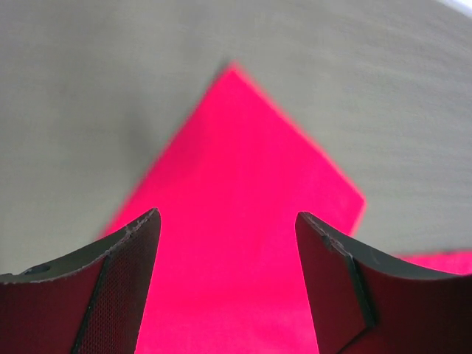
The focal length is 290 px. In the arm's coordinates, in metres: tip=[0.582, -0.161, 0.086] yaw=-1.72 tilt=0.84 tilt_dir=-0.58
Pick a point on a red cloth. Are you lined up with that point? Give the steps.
Red cloth: at (230, 184)
Where the gripper would land, going straight down: (192, 193)
Error right in the picture ≈ 0.030 m
Error up in the picture ≈ 0.004 m
Picture right, in the arm's axes = (cos(yaw), sin(yaw)) = (cos(-1.72), sin(-1.72)) = (-0.149, -0.989)
Picture up, in the arm's axes = (-sin(yaw), cos(yaw)) = (0.989, -0.149)
Move = error right × picture right + error up × picture up = 0.030 × (-0.149, -0.989) + 0.004 × (0.989, -0.149) = (-0.001, -0.030) m
Goal = tip + move = (0.582, -0.161) + (-0.001, -0.030) = (0.581, -0.191) m
Distance to move = √((-0.001)² + (-0.030)²) = 0.030 m
Lined up (within 0.02 m)? 0.030 ≥ 0.02, so no
